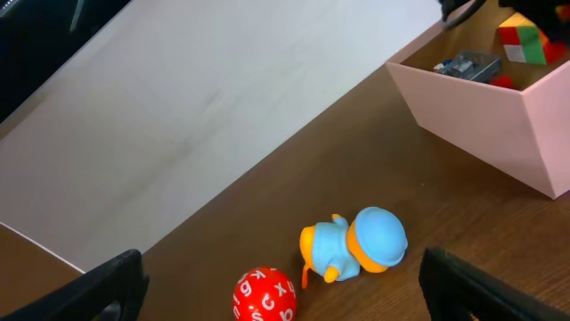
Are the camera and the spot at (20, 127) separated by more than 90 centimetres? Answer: no
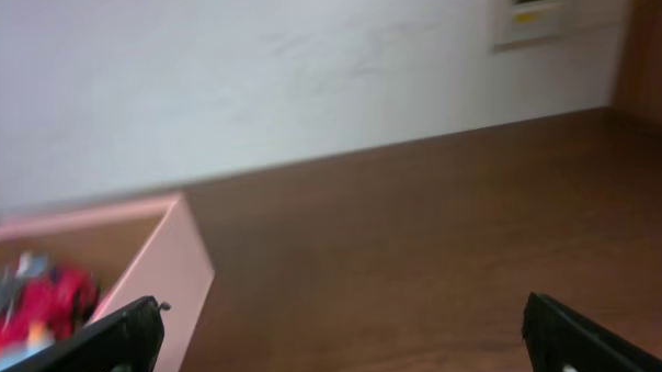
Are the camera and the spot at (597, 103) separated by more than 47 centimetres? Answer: yes
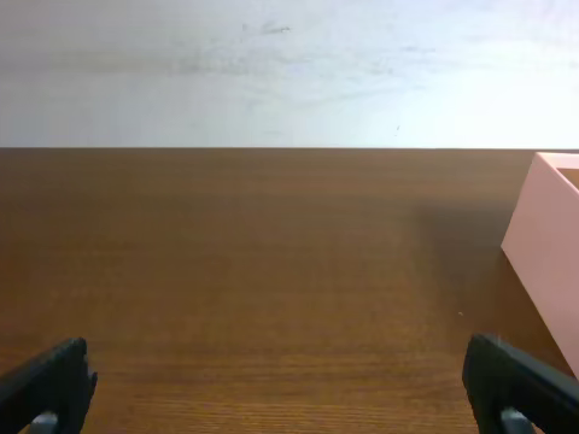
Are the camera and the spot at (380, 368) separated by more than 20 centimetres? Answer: yes
